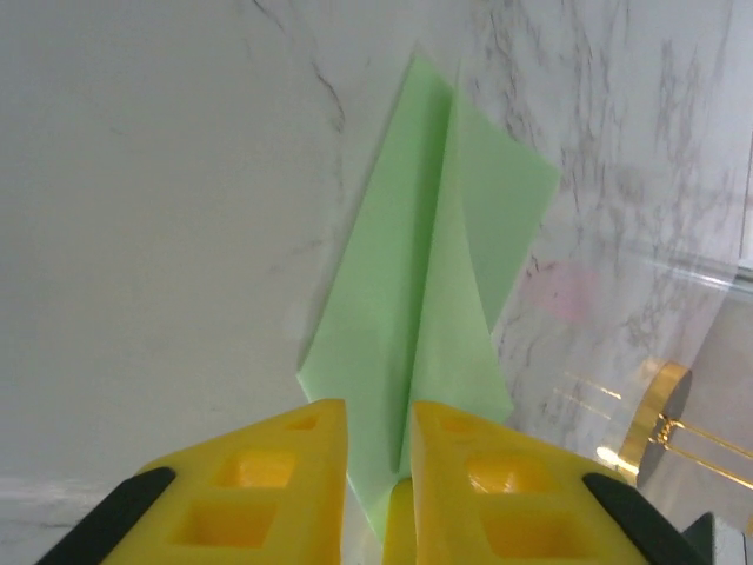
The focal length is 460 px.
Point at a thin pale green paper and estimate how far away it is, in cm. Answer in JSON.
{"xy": [455, 199], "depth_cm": 16.6}
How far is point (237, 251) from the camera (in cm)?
11.3
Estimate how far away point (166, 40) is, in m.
0.09
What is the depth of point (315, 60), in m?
0.11
